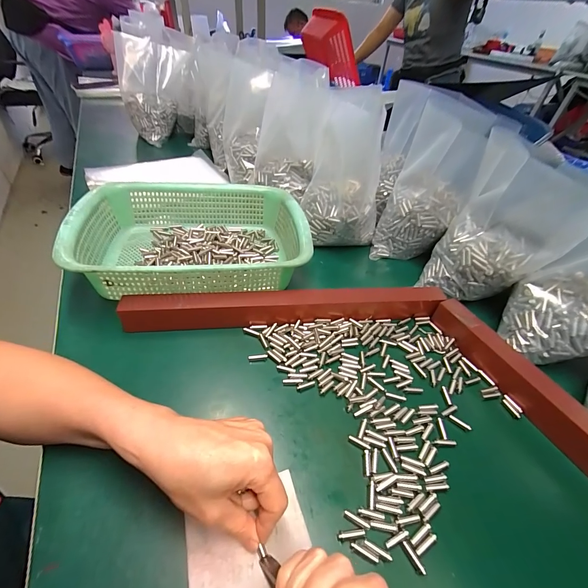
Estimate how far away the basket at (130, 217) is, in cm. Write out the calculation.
Edge pixels: (53, 246), (309, 228)
Real span ≈ 36.5 cm
Apparent span = √((309 − 53)² + (246 − 228)²) = 257 px
Focal length ≈ 300 px
Depth = focal length × real span ÷ apparent span = 300 × 36.5 ÷ 257 = 42.6 cm
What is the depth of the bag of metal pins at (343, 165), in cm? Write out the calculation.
Edge pixels: (350, 87), (336, 245)
Real span ≈ 26.4 cm
Apparent span = √((350 − 336)² + (245 − 87)²) = 159 px
Depth = focal length × real span ÷ apparent span = 300 × 26.4 ÷ 159 = 49.8 cm
